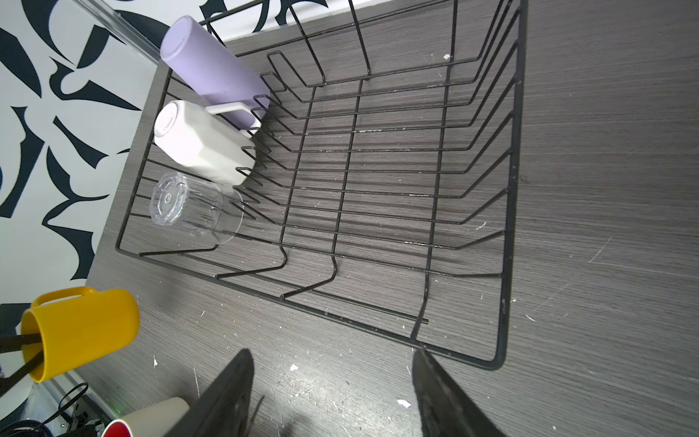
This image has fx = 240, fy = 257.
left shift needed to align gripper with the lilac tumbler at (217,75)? yes
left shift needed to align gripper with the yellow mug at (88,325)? yes
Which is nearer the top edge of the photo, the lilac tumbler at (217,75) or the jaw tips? the lilac tumbler at (217,75)
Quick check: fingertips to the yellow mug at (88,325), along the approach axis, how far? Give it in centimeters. 14.1
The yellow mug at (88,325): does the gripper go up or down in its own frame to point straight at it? down
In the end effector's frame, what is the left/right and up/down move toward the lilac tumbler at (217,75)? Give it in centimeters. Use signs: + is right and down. -15.6, -10.3
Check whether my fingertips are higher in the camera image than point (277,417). yes
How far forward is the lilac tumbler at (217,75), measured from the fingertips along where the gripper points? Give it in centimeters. 29.4
